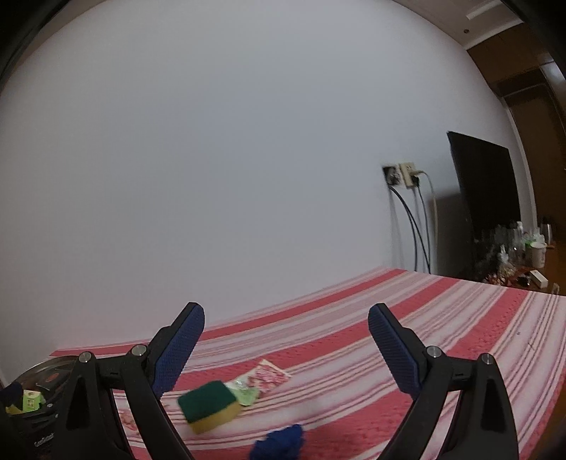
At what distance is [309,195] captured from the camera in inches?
21.93

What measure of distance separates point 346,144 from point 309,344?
21.37 inches

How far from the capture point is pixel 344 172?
0.584 m

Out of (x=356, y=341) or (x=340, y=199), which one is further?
(x=340, y=199)

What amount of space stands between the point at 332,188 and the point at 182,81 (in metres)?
0.529

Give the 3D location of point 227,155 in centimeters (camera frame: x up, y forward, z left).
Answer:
(21.3, 49.6, 14.0)

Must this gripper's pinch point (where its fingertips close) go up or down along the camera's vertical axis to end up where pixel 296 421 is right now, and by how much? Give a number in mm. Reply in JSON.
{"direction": "down", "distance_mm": 144}

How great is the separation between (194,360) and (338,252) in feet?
1.445

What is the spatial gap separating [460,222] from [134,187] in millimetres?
1215

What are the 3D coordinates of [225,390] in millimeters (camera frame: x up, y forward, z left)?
(-168, 200, 67)

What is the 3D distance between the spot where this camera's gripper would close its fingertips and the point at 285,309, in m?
0.378

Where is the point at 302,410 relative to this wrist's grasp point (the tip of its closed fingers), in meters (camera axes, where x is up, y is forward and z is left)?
(-0.141, 0.052, -0.017)

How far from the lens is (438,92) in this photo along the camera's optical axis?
748mm

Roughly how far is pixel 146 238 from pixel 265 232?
29.5 cm

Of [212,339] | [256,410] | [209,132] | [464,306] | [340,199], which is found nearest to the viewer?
[256,410]

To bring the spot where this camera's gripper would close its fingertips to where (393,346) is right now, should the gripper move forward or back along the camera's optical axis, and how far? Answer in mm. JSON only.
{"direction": "back", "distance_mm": 59}

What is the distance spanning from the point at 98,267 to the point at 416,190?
3.342 feet

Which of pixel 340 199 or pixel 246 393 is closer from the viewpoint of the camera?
pixel 246 393

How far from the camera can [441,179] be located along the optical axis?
71.6cm

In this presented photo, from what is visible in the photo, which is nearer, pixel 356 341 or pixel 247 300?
pixel 356 341

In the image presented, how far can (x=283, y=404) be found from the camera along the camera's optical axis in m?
0.197

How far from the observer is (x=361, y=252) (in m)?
0.604

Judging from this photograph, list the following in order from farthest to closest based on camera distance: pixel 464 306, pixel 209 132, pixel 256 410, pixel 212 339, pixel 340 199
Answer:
pixel 340 199
pixel 209 132
pixel 212 339
pixel 464 306
pixel 256 410

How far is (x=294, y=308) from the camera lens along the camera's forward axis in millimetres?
486

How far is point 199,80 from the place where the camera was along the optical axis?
0.453 meters

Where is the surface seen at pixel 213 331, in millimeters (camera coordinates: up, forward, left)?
(-201, 446, 161)

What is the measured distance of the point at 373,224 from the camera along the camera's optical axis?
615 millimetres
